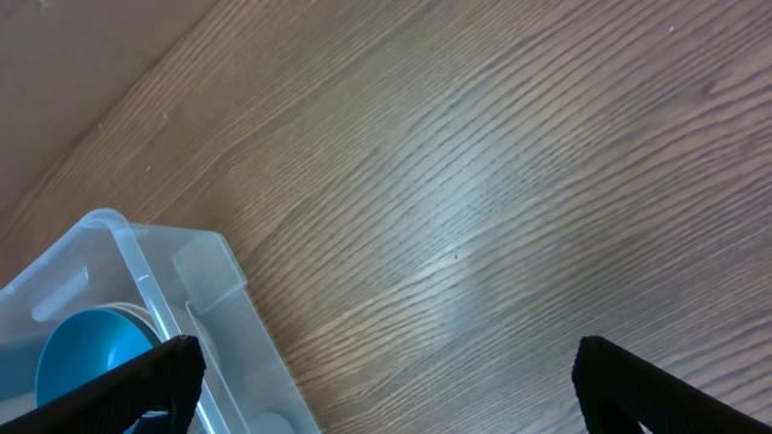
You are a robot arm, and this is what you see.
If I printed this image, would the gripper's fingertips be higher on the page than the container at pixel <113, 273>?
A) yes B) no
B

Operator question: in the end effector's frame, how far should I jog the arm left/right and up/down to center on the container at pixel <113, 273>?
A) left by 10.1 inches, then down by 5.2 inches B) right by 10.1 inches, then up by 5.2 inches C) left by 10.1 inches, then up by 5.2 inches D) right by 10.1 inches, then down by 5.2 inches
A

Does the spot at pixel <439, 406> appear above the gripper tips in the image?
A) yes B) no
B

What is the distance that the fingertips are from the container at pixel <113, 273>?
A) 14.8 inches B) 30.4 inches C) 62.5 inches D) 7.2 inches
A

